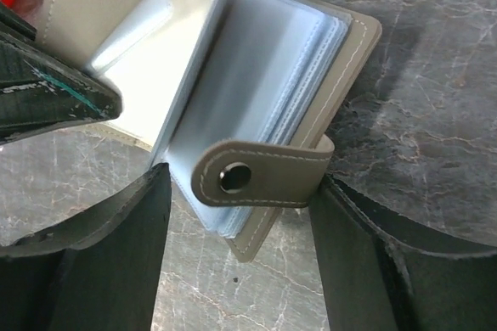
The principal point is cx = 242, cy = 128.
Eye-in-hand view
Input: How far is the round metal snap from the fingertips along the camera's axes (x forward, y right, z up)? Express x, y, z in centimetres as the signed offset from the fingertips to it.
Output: (-4.5, 0.0, 0.3)
